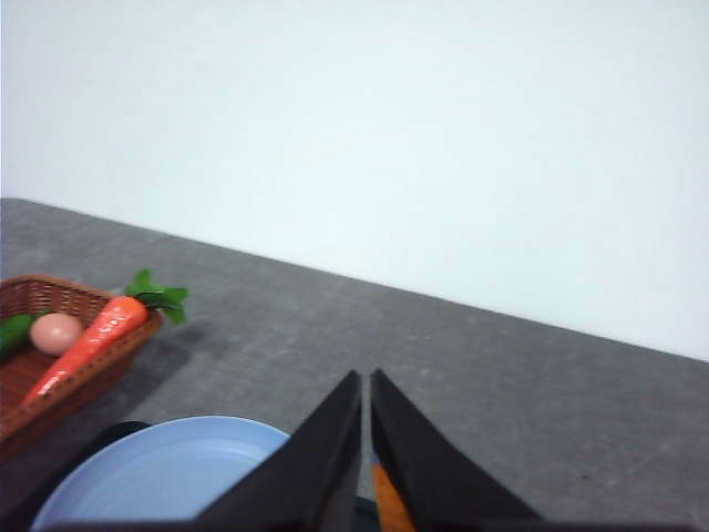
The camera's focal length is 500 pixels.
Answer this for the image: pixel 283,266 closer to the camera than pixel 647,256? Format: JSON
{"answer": false}
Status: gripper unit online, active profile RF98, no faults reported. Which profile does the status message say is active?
The active profile is RF98.
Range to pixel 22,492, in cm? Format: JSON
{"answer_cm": 38.6}
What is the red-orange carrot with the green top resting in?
The brown basket
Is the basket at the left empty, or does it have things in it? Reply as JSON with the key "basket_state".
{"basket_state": "has things in it"}
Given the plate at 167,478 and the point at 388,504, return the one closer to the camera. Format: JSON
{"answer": "point at 388,504"}
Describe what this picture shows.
A dark gripper reaches over a dark grey surface with a pale blue plate and a brown basket of vegetables and an egg-like object, in front of a plain white background.
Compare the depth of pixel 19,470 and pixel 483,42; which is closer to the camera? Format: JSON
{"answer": "pixel 19,470"}
